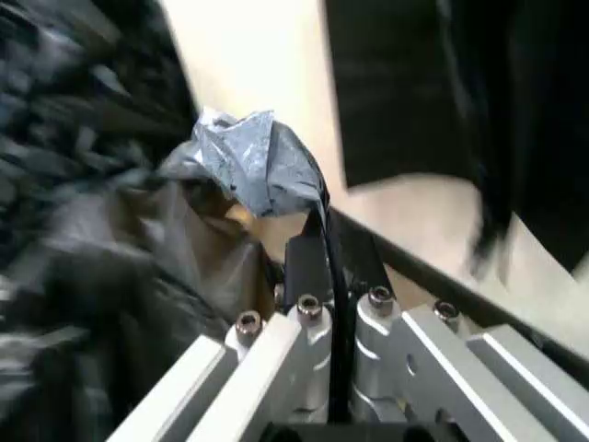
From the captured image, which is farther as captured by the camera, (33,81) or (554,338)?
(33,81)

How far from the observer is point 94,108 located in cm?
65.9

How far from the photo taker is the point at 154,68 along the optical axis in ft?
2.40

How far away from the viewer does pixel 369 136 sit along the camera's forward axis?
0.37m

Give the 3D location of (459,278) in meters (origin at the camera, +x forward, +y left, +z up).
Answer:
(0.493, -0.284, -0.072)

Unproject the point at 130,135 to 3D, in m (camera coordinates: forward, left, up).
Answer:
(0.705, 0.376, 0.150)

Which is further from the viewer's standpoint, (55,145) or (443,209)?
(55,145)

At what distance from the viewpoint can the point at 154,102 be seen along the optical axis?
0.74 meters

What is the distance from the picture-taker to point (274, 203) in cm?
13.7

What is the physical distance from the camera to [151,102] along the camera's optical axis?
0.73 m

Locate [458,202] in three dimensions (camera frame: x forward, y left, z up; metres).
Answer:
(0.422, -0.241, 0.020)

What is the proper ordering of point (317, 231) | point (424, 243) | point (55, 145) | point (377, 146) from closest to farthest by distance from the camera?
point (317, 231)
point (377, 146)
point (424, 243)
point (55, 145)

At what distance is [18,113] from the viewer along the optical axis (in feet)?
2.02

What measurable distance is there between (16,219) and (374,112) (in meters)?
0.76

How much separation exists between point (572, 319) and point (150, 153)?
0.83 meters

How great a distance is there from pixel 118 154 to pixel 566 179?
2.574ft

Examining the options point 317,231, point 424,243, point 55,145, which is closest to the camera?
point 317,231

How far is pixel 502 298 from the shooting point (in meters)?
0.45

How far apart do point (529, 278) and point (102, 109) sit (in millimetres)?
827

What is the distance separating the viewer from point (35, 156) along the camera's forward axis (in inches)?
25.21

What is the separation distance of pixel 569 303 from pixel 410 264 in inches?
8.62

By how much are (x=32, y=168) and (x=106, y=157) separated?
14.3 centimetres
